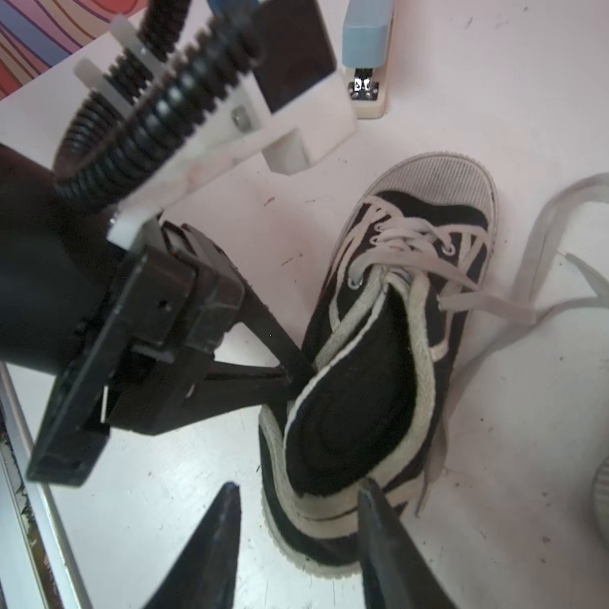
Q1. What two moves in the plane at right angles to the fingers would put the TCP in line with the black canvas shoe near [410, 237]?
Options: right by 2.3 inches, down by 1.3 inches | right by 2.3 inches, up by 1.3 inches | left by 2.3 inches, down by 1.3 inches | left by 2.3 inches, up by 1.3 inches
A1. right by 2.3 inches, up by 1.3 inches

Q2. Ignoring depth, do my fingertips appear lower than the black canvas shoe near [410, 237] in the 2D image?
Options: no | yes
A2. yes

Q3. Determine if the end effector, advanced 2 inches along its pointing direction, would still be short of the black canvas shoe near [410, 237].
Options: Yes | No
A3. Yes

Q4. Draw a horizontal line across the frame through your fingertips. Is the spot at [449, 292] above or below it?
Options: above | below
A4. above

